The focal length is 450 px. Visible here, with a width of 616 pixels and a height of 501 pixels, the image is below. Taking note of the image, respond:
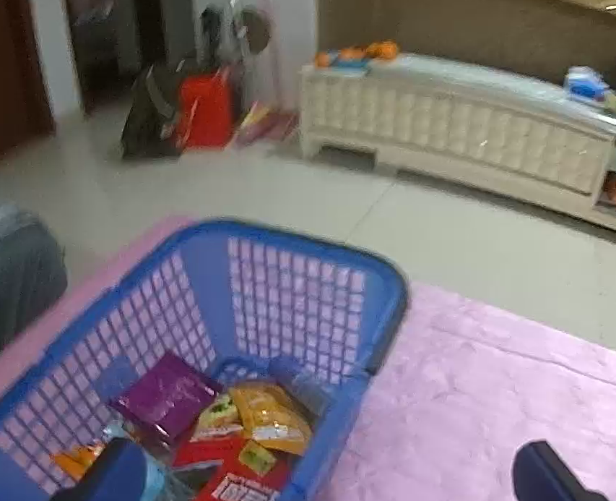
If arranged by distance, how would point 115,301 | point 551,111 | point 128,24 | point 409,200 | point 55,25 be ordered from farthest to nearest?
1. point 128,24
2. point 55,25
3. point 409,200
4. point 551,111
5. point 115,301

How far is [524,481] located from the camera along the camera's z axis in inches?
3.53

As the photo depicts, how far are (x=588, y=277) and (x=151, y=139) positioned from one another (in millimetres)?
1767

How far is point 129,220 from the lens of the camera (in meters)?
1.502

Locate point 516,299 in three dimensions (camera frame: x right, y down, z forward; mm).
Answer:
(555, 119, 1082)

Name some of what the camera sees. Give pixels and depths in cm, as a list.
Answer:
- basket [313, 251]: 30.3 cm
- orange-yellow packet [273, 413]: 27.6 cm

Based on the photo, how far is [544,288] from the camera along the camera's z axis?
1113mm

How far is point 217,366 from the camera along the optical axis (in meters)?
0.377

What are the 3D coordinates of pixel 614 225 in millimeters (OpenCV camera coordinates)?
(1056, -126, 1271)

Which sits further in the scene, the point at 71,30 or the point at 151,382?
the point at 71,30

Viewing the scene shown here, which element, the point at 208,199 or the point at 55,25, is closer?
the point at 208,199

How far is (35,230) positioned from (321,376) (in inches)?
24.17

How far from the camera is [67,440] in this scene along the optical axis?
240 mm

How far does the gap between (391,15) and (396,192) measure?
2.609 ft

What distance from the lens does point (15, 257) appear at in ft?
2.064

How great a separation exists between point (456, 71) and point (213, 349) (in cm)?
142.8

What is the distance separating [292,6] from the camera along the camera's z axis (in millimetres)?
1777

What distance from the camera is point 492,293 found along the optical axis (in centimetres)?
110.4
